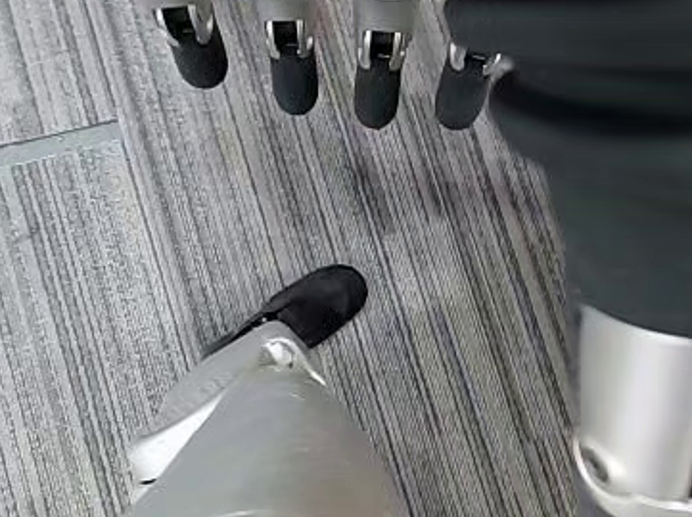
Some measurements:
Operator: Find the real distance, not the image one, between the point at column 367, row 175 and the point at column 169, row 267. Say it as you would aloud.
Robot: two hundred twenty millimetres
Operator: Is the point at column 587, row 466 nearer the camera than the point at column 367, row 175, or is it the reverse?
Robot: the point at column 587, row 466
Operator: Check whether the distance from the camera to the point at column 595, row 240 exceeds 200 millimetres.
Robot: no
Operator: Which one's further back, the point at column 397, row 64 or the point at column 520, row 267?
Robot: the point at column 520, row 267
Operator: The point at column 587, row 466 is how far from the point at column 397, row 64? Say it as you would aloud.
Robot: one hundred eighteen millimetres
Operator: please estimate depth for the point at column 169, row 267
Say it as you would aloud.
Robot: five hundred eighty-nine millimetres
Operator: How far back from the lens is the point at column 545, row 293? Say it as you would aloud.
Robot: six hundred thirty-two millimetres
